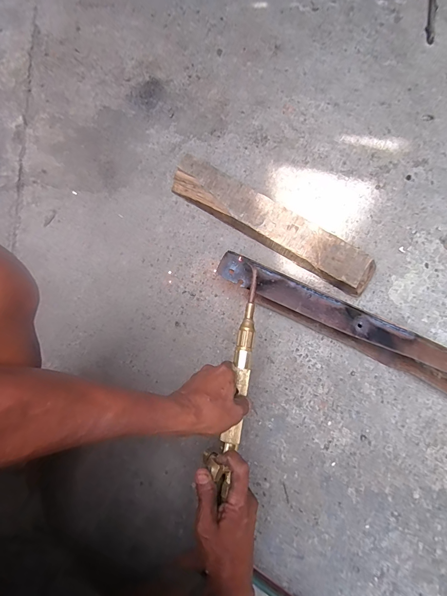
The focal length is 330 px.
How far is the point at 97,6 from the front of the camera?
74.3 centimetres

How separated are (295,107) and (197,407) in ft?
2.103

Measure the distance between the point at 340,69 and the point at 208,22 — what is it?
31.5 centimetres

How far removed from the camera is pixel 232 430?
1.492 ft

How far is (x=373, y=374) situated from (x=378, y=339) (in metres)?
0.077

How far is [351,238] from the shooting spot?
62.4cm

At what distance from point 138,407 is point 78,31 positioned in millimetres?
840

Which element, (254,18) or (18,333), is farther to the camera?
(254,18)

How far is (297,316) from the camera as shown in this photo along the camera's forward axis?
57.7 cm

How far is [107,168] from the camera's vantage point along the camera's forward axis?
25.39 inches

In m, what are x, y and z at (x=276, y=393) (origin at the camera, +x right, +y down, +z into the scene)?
(0.090, 0.162, 0.556)

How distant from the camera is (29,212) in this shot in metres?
0.618

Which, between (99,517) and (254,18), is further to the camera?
(254,18)

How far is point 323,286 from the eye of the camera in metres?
0.603

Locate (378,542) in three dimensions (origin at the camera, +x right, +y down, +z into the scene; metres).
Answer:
(0.239, 0.377, 0.505)

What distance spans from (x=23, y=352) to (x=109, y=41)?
747 millimetres

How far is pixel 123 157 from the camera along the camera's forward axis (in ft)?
2.140

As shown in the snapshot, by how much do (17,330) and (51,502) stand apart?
1.237 feet

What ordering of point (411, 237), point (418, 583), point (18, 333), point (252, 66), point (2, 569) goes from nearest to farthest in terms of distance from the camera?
point (18, 333) → point (2, 569) → point (418, 583) → point (411, 237) → point (252, 66)

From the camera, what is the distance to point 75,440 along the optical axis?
268 mm

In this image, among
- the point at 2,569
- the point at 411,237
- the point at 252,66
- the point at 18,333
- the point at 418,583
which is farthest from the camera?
the point at 252,66

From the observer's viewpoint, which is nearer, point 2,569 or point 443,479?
point 2,569

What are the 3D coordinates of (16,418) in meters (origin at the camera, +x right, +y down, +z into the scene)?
(-0.144, 0.084, 0.228)
